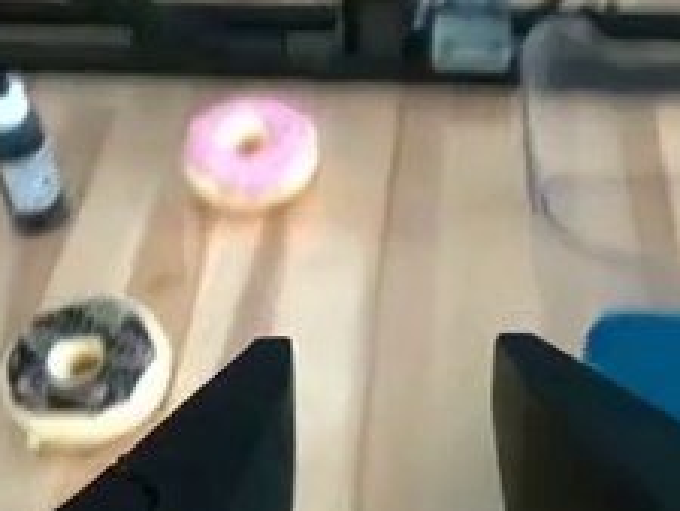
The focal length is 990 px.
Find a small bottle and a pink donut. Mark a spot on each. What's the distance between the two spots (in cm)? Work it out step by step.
Small bottle: at (13, 137), depth ≈ 52.9 cm
Pink donut: at (249, 137), depth ≈ 59.9 cm
Offset in the image plane ≈ 12.2 cm
Depth offset = 59.9 - 52.9 = 7.0 cm
Total distance = √(offset in the image plane² + depth offset²) = √(12.2² + 7.0²) = 14.1 cm
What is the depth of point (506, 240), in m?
0.56
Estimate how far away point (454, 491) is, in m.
0.45
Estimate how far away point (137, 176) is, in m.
0.61
